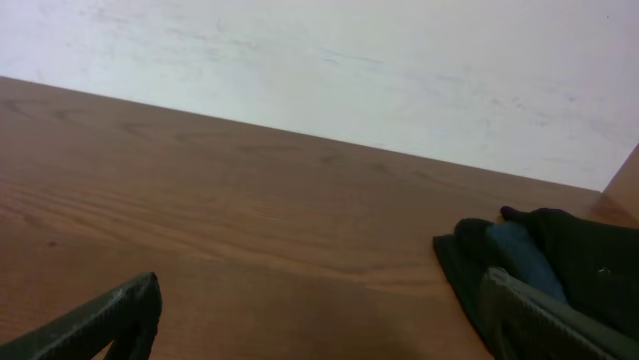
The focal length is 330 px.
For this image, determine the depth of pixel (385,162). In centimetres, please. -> About 57.3 centimetres from the camera.
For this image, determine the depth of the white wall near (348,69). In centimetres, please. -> About 54.4 centimetres from the camera.
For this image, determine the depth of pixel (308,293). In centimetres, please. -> About 30.3 centimetres from the camera.
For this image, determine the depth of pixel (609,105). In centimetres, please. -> About 55.6 centimetres from the camera.
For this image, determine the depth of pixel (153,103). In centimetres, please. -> About 59.9 centimetres from the camera.
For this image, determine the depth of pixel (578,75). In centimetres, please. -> About 53.4 centimetres from the camera.
